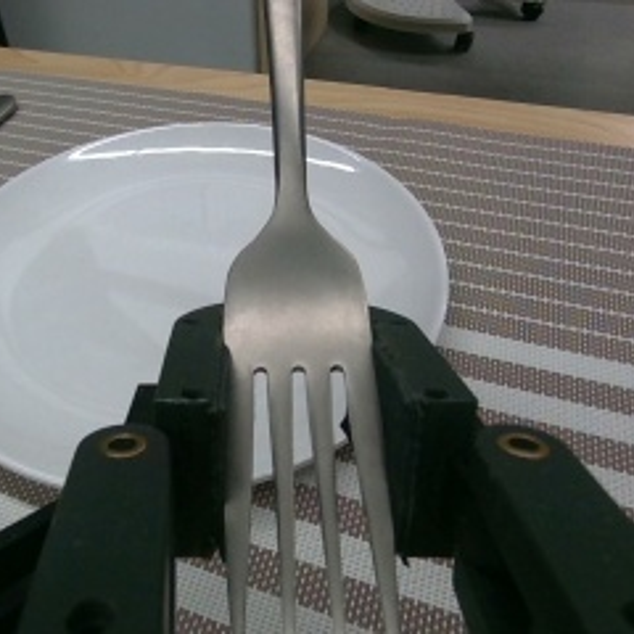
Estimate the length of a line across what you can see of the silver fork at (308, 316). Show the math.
Actual span: about 2.4 cm
Edges: (225, 321), (365, 313)
Span in the image = sqrt((365 - 225)^2 + (321 - 313)^2) = 140 px
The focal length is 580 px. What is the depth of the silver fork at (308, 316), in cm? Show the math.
Distance = focal length * actual span / span in the image = 580 * 2.4 / 140 = 9.9 cm
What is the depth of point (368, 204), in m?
0.247
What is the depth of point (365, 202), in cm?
24.8
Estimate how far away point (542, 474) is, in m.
0.064
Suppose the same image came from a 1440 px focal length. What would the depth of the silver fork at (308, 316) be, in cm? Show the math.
Distance = focal length * actual span / span in the image = 1440 * 2.4 / 140 = 24.7 cm
